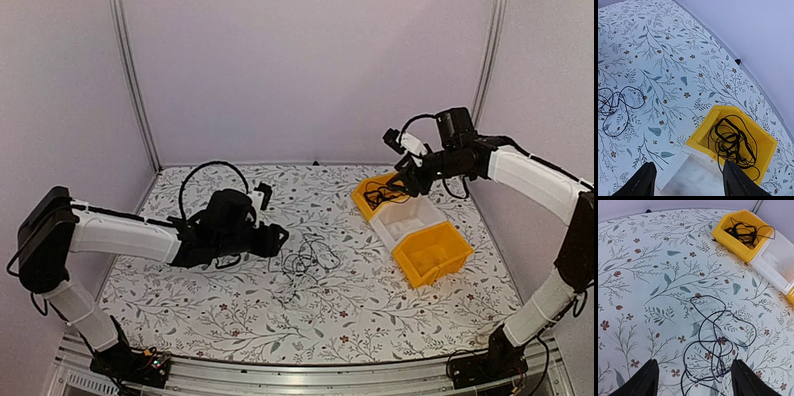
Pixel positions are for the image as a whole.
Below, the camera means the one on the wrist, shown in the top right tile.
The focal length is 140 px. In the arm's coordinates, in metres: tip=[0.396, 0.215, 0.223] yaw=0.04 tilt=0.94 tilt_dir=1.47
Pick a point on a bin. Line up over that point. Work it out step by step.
Bin: at (702, 124)
Spot straight below the gripper: (671, 165)
Gap right in the picture ≈ 0.068 m
Gap up in the picture ≈ 0.089 m
Picture right, in the arm's axes = (cos(yaw), sin(yaw)) = (cos(0.04), sin(0.04)) = (0.999, 0.040)
Picture up, in the arm's axes = (-sin(yaw), cos(yaw)) = (-0.040, 0.999)
Move = gap right * picture right + gap up * picture up = 0.068 * (0.999, 0.040) + 0.089 * (-0.040, 0.999) = (0.064, 0.092) m
Goal = tip + move = (0.396, 0.215) + (0.064, 0.092) = (0.460, 0.307) m
Distance to move = sqrt(0.064^2 + 0.092^2) = 0.112 m
Already lined up (within 0.02 m)? 0.112 >= 0.02, so no
